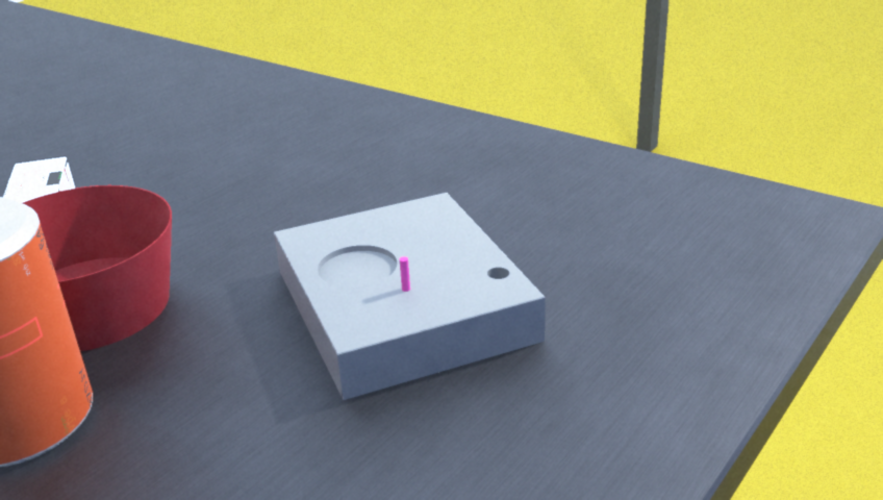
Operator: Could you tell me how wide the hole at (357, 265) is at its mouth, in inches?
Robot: approximately 1.8 inches
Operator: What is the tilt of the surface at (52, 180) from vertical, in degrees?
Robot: approximately 89 degrees
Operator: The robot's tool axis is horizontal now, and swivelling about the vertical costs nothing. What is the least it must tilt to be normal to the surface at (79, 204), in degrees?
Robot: approximately 12 degrees
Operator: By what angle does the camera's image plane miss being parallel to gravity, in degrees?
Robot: approximately 31 degrees
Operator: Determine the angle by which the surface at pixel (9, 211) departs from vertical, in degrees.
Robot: approximately 90 degrees
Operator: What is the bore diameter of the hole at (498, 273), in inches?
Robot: approximately 0.5 inches
